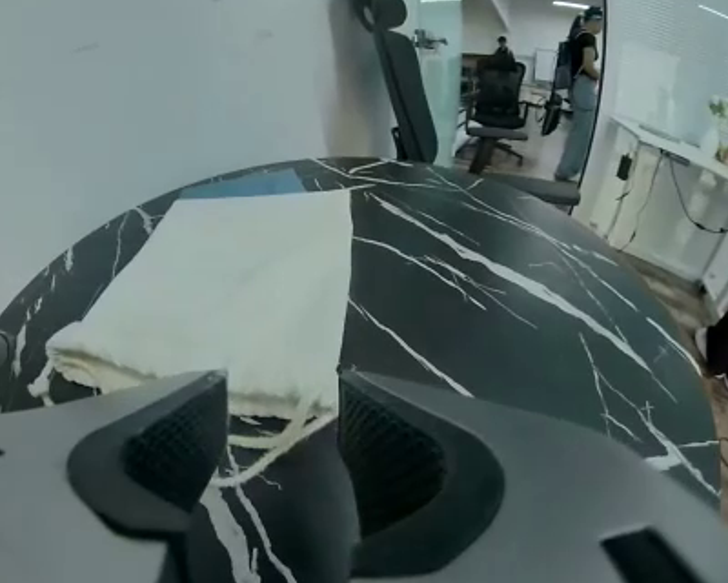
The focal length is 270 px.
How far off is the surface at <70, 361> from whoever took this picture? I need it in inches. Format: JSON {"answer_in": 5.4}
How far off is the surface at <430, 235> from whoever took this picture? I need it in inches. Format: JSON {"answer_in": 13.0}
How far off is the surface at <242, 443> from whoever took this picture? I need it in inches. Format: JSON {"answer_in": 6.0}
How far off is the surface at <492, 297> from whoever took this picture? I need it in inches. Format: JSON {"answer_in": 10.3}
How far off is the surface at <273, 97> from whoever took this picture? I need it in inches. Format: JSON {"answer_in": 20.9}
How far off is the surface at <328, 82> from whoever took this picture? I need it in inches. Format: JSON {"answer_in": 26.3}
How far is the surface at <530, 164> from where the picture was taken? I need it in inches. Format: JSON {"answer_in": 107.2}
Give an estimate of the distance between the surface at <242, 443> and the surface at <430, 235>. I need it in inches. Format: JSON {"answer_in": 11.1}
